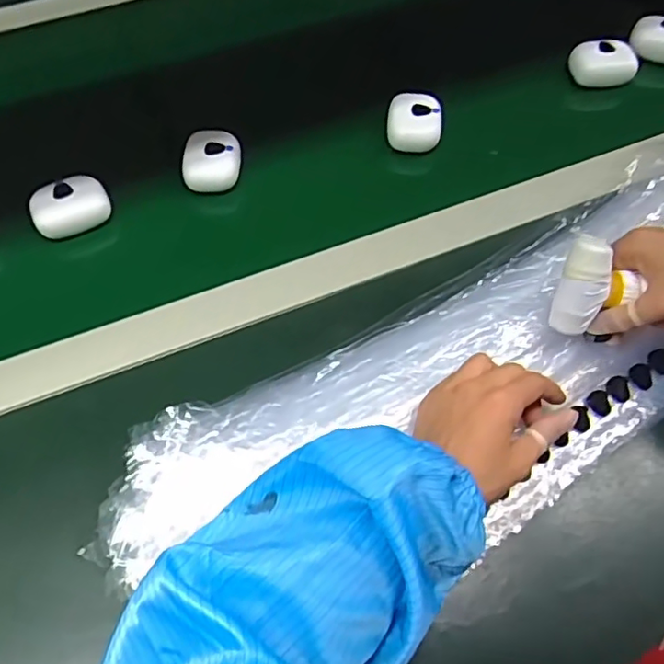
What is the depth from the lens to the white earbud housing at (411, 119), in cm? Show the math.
Edge pixels: (414, 92), (414, 153)
Actual size across the line of sight ≈ 5.5 cm
Size in pixels = 153 - 92 = 61 px
Focal length ≈ 600 px
Depth = focal length * actual size / size in pixels = 600 * 5.5 / 61 = 54.1 cm
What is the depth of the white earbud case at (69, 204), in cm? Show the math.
Edge pixels: (31, 219), (108, 194)
Actual size across the line of sight ≈ 6.6 cm
Size in pixels = sqrt((108 - 31)^2 + (219 - 194)^2) = 81 px
Depth = focal length * actual size / size in pixels = 600 * 6.6 / 81 = 48.9 cm
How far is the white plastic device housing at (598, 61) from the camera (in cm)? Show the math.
Edge pixels: (567, 63), (639, 63)
Actual size across the line of sight ≈ 7.0 cm
Size in pixels = 639 - 567 = 72 px
Depth = focal length * actual size / size in pixels = 600 * 7.0 / 72 = 58.3 cm
